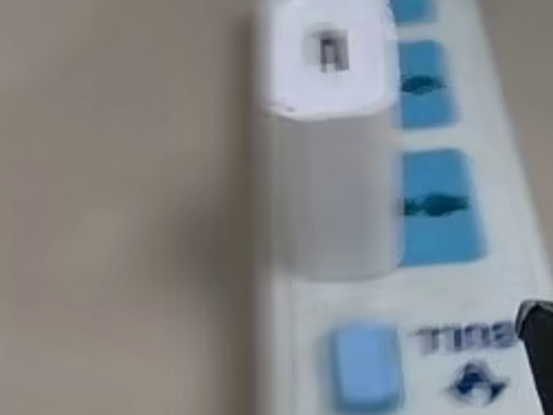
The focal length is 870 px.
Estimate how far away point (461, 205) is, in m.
0.171
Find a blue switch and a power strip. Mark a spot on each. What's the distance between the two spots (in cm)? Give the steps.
Blue switch: pixel (363, 350), depth ≈ 15.2 cm
Power strip: pixel (398, 394), depth ≈ 14.7 cm
Gap across the image ≈ 0.9 cm
Depth gap = 15.2 − 14.7 = 0.5 cm
Total distance = √(gap across the image² + depth gap²) = √(0.9² + 0.5²) = 1.0 cm
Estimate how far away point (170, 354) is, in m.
0.188
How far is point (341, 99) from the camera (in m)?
0.136
